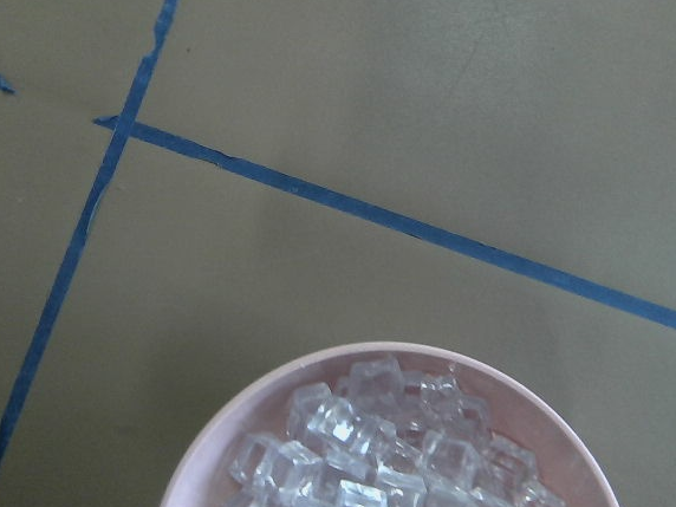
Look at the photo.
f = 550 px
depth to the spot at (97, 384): 27.6 centimeters
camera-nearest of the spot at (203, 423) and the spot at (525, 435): the spot at (525, 435)
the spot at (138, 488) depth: 27.2 centimeters
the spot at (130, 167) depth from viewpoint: 28.4 centimeters
